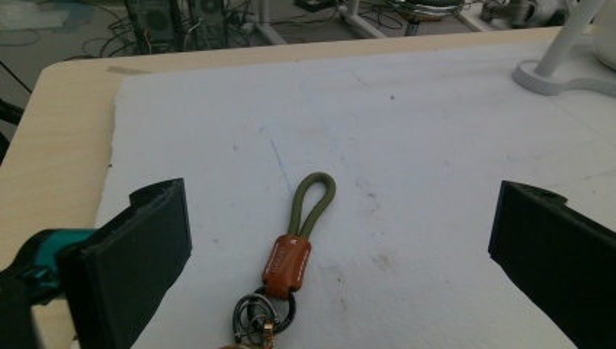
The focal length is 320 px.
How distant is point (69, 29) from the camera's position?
5.719 feet

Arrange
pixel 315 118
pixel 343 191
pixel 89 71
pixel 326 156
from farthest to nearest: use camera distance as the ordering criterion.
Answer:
pixel 89 71
pixel 315 118
pixel 326 156
pixel 343 191

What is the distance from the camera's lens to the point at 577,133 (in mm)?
328

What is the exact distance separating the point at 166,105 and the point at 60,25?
6.791 feet

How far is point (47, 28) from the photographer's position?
5.680ft

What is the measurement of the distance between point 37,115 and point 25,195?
10.8 centimetres

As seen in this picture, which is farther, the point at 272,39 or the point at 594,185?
the point at 272,39

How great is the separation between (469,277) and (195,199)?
0.199 m

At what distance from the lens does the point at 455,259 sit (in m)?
0.216

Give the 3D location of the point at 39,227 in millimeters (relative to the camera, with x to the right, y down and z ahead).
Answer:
(-196, 39, 228)

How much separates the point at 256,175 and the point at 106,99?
0.207 metres

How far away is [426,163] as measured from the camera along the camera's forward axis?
278 millimetres

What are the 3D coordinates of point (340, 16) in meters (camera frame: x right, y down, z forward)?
(0.218, -1.060, 2.112)

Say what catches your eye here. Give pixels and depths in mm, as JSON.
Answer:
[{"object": "key strap", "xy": [295, 240], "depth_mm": 201}]

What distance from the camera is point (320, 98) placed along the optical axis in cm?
33.3

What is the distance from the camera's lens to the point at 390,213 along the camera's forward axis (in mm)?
239

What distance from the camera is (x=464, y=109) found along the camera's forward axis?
340 mm

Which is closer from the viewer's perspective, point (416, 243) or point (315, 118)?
point (416, 243)
